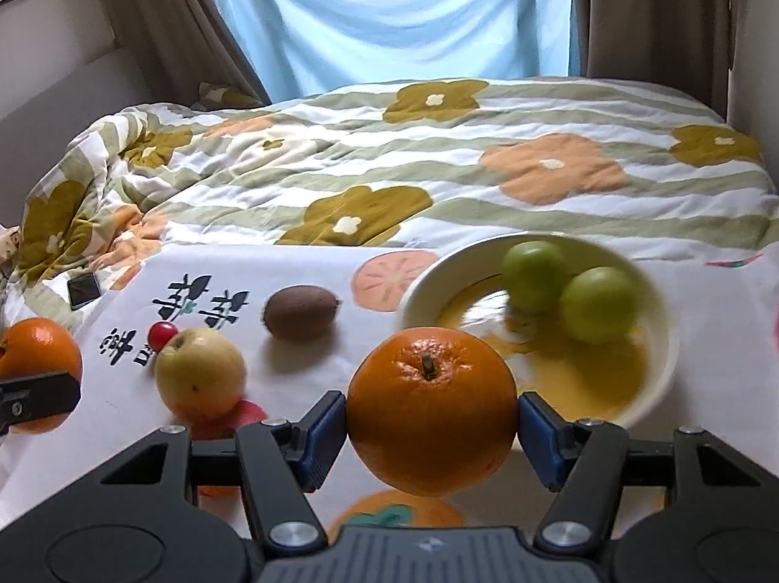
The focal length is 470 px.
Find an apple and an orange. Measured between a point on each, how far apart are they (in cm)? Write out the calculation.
Apple: at (199, 372), depth ~ 30.0 cm
Orange: at (430, 400), depth ~ 12.0 cm
Offset across the image ~ 16.7 cm
Depth offset = 30.0 - 12.0 = 18.0 cm
Straight-line distance = sqrt(offset across the image**2 + depth offset**2) = sqrt(16.7**2 + 18.0**2) = 24.6 cm
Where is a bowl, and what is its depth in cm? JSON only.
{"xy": [461, 269], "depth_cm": 38.1}
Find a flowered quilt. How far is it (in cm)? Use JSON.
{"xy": [634, 167], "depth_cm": 84.5}
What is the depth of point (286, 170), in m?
1.055
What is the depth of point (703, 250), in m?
0.636
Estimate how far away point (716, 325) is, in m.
0.323
